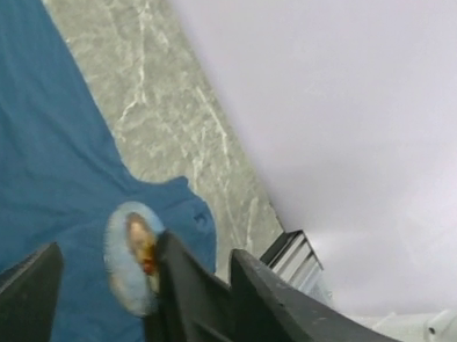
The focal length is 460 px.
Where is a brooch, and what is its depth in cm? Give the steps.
Pixel: (132, 260)
Endpoints: (104, 255), (153, 260)
Apparent size = sqrt((153 - 104)**2 + (260 - 255)**2) = 49 px
Physical size ~ 2.0 cm
Distance = focal length * physical size / apparent size = 460 * 2.0 / 49 = 18.8 cm
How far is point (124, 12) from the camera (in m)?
0.715
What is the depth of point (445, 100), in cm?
65.4
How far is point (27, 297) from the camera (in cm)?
11.6
